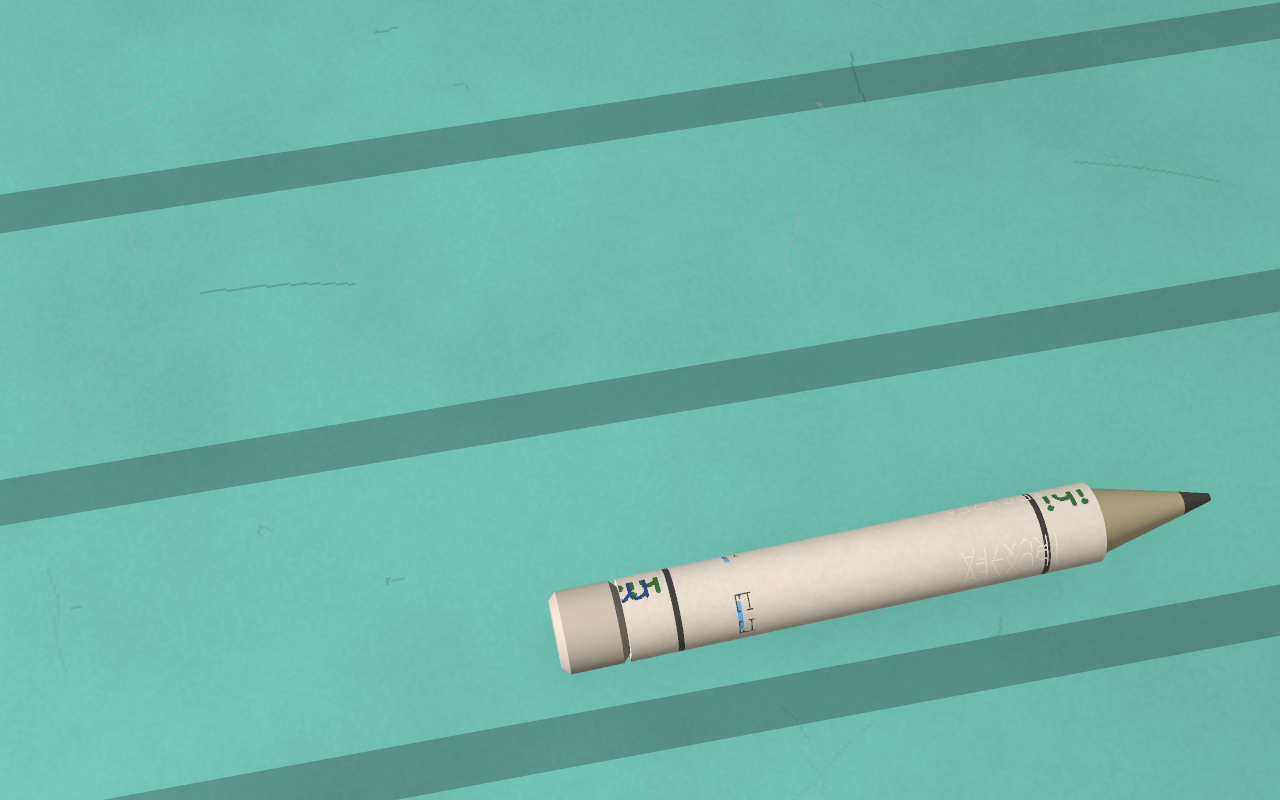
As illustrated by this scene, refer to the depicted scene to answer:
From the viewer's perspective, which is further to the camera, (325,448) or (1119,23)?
(1119,23)

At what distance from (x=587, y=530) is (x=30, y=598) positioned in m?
0.075

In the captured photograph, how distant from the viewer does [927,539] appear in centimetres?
20.9

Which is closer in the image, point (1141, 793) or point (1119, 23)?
point (1141, 793)

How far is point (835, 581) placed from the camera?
0.207 meters

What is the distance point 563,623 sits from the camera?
0.204 meters

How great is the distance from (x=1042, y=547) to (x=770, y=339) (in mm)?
50

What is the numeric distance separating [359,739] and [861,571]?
0.225 feet

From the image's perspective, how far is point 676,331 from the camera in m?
0.233

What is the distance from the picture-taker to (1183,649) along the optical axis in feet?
0.703

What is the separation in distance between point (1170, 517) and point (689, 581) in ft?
0.216

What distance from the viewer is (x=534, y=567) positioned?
218 mm

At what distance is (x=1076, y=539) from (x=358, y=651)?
9.6cm

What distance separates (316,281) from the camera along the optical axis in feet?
0.774

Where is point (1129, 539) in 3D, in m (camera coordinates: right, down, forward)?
(0.065, 0.019, 0.214)

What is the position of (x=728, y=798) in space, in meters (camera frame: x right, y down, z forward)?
(0.011, 0.051, 0.206)

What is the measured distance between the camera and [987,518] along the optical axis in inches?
8.28

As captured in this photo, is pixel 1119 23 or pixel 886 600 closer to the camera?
pixel 886 600

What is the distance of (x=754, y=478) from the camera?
224 millimetres

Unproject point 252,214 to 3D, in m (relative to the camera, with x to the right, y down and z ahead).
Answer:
(-0.058, -0.028, 0.241)

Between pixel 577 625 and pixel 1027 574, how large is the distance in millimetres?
60
